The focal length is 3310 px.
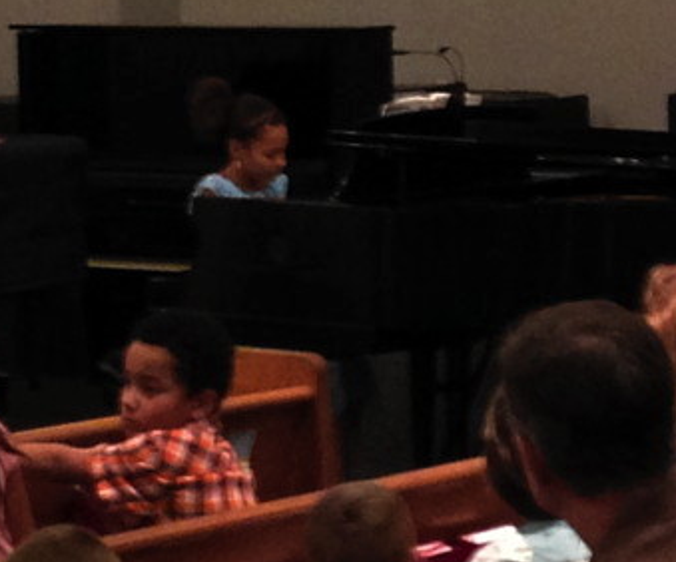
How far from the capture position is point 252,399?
7.53 metres

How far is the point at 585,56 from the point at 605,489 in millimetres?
14648

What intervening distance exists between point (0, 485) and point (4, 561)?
1.38m

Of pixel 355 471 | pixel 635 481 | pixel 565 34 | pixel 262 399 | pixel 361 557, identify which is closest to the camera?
pixel 635 481

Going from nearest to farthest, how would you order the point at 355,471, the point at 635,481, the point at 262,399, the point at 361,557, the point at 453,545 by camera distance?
the point at 635,481, the point at 361,557, the point at 453,545, the point at 262,399, the point at 355,471

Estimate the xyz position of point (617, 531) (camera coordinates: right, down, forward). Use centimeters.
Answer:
(27, 24, 317)

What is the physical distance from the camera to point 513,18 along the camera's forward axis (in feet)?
59.2

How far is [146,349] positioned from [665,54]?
36.1 feet

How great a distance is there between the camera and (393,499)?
487cm

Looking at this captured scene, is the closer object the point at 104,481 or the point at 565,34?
the point at 104,481

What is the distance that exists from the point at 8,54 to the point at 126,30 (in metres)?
4.34

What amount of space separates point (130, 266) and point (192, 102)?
0.72 metres

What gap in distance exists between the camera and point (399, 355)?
13.4 meters

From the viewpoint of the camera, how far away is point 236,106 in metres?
11.4

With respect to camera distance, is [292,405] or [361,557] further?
[292,405]

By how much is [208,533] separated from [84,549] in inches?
43.4

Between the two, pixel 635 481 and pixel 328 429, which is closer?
pixel 635 481

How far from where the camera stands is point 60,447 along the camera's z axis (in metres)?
6.35

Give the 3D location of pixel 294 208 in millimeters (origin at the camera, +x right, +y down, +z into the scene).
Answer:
(-135, -224, 10190)

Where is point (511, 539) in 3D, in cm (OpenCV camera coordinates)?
(27, 40, 512)

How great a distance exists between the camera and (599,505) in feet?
10.4

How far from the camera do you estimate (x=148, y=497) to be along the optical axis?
6.32m

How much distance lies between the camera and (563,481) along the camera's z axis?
10.4 feet
